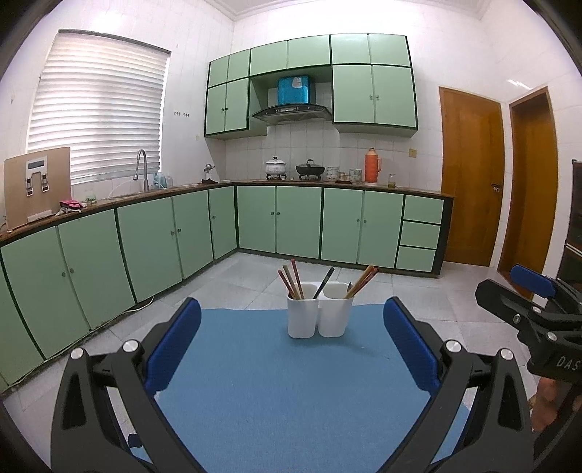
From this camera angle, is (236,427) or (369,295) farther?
(369,295)

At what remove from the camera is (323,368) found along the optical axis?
16.21 inches

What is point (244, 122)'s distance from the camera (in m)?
2.17

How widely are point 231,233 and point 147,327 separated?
1405 millimetres

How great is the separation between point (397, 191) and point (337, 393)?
1.77m

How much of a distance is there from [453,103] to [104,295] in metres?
3.62

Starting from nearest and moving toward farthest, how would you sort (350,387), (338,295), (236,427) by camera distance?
(236,427), (350,387), (338,295)

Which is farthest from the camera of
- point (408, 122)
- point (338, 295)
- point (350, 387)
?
point (408, 122)

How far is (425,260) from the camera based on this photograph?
1809 mm

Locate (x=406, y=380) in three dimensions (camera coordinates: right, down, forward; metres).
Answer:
(0.237, 0.295, 0.351)

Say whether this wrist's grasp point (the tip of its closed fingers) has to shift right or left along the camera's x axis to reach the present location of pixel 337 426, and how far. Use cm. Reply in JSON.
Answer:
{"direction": "right", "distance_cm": 7.6}

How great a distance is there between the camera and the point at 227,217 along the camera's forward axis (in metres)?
2.26

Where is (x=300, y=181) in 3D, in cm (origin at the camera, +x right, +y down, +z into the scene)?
(7.8, -56.8, 216.4)

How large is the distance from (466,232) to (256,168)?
9.035 ft

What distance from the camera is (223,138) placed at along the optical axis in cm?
262.9

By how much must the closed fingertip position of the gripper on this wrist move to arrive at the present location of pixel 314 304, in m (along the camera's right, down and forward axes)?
(0.048, 0.109, 0.341)

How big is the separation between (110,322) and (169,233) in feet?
2.69

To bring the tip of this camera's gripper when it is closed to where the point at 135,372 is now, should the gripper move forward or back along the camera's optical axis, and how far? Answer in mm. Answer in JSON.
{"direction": "back", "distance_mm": 76}

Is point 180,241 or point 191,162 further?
point 191,162

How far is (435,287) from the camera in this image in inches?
65.74

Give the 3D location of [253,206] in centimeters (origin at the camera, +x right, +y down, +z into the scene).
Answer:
(-40.8, -33.4, 229.8)

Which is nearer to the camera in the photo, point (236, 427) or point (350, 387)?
point (236, 427)

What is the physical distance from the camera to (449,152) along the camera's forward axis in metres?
1.88

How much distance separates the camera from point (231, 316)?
1.924 feet

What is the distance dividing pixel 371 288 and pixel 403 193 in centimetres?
85.9

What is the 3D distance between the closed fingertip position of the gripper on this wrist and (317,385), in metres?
0.35

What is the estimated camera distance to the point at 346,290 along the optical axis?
1.705 ft
